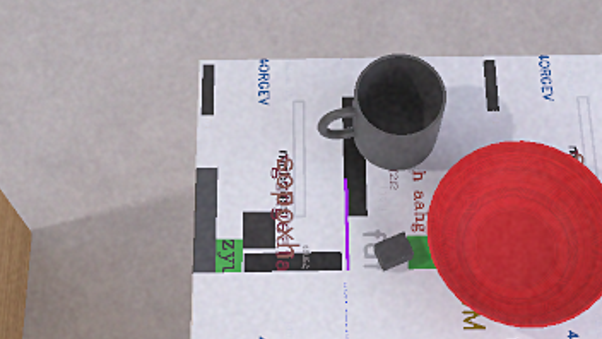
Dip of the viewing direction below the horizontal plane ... 69°
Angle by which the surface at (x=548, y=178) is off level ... 51°
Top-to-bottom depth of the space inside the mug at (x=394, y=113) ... 9 cm
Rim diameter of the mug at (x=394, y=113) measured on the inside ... 8 cm
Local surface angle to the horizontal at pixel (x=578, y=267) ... 42°
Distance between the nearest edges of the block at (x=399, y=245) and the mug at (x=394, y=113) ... 7 cm
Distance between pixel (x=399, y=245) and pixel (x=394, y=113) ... 15 cm
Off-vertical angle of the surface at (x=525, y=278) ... 89°
